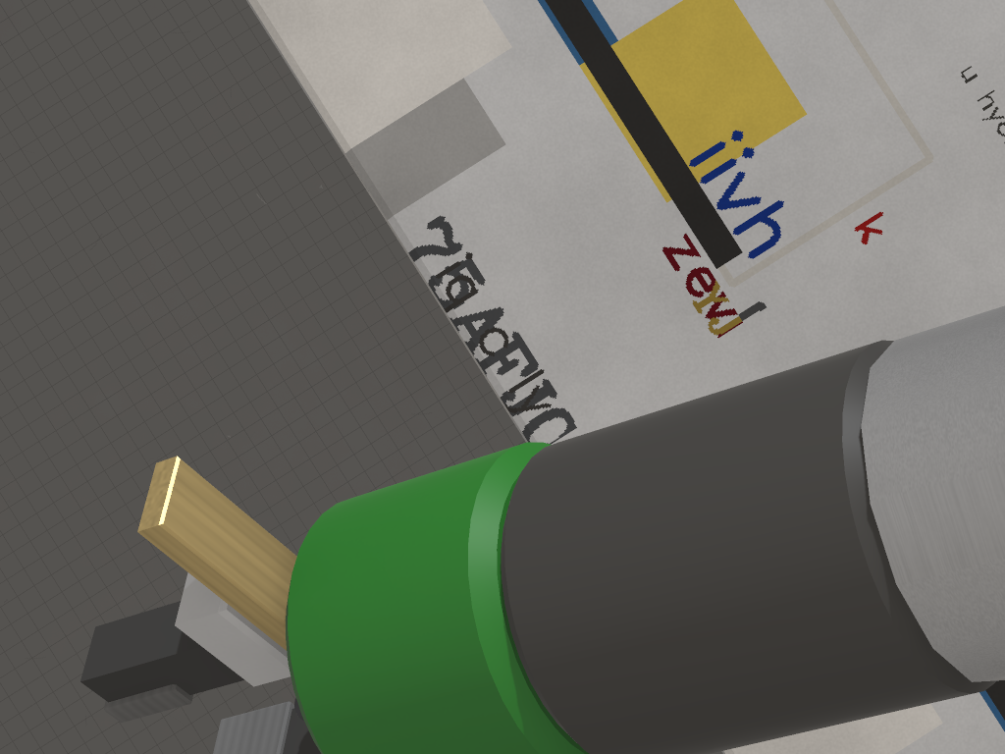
true distance the spot at (x=331, y=697) to the spot at (x=156, y=719) (mm) = 1159
true distance the spot at (x=604, y=715) to the spot at (x=172, y=587) (mm) = 1181
true distance the spot at (x=807, y=351) to the spot at (x=769, y=369) (mm) = 11
the spot at (x=172, y=587) observed depth (mm) = 1587
estimated depth of the spot at (x=807, y=351) (mm) = 676
the spot at (x=446, y=479) z-depth (mm) = 456
